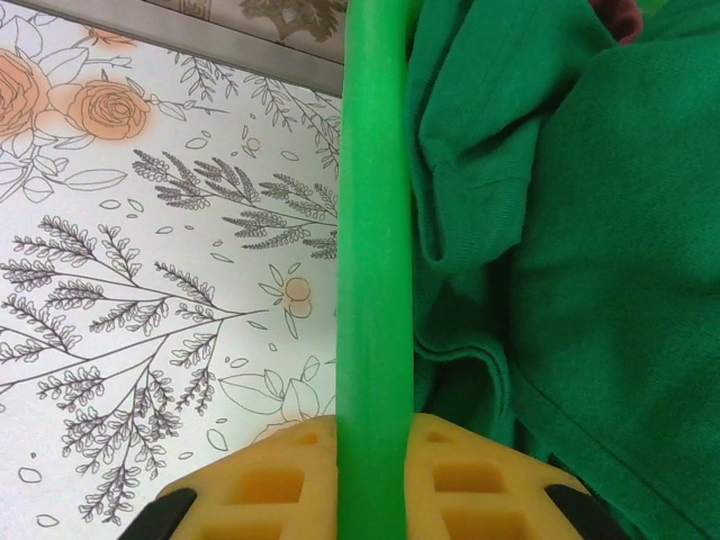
- So how far away from us is the dark green t-shirt at (563, 248) in this picture? Round it. Reply in plain English.
- Seen from the camera, the dark green t-shirt at (563, 248) lies at a depth of 10 cm.
- Would you say the spot at pixel (358, 348) lies more than 6 cm from where the camera is? Yes or no?
- Yes
- how far the dark green t-shirt at (563, 248) from the spot at pixel (358, 348)
Round it. Reply in plain English.
- Straight-line distance, the dark green t-shirt at (563, 248) to the spot at pixel (358, 348): 5 cm.
- How far are the spot at pixel (654, 53) and the spot at pixel (559, 251) from each other? Round it. Reply in plain English.
- The 3D distance between the spot at pixel (654, 53) and the spot at pixel (559, 251) comes to 4 cm.
